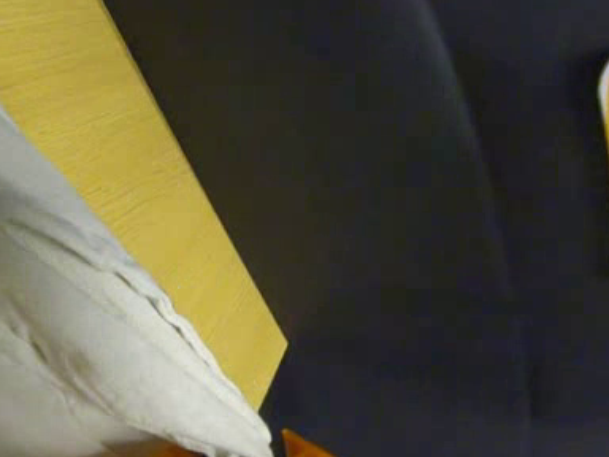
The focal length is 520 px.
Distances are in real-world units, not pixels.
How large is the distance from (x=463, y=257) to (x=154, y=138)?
0.829 feet

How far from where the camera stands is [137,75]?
381 millimetres

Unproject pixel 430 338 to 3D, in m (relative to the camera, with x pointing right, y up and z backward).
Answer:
(0.100, -0.097, -0.378)

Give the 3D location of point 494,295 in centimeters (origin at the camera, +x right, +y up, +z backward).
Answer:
(13.0, -5.2, -32.7)

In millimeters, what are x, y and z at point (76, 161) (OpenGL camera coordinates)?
(-143, 48, -294)

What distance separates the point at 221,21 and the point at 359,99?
4.31 inches

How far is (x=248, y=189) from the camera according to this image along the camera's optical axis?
1.253ft

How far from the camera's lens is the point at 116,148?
1.098ft

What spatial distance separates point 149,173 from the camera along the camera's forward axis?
36.5 centimetres

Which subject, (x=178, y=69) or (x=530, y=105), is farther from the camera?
(x=178, y=69)

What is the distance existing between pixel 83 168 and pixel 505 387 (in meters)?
0.361

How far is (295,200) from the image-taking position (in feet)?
1.201

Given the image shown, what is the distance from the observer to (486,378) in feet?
1.215

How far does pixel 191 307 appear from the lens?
0.367 m

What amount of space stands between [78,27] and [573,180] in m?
0.355

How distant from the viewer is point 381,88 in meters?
0.281

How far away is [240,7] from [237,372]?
0.313m

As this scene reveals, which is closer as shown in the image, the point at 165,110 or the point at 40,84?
the point at 40,84

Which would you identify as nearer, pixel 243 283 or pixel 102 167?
pixel 102 167

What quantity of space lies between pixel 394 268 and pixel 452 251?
0.049 metres

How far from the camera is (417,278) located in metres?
0.352
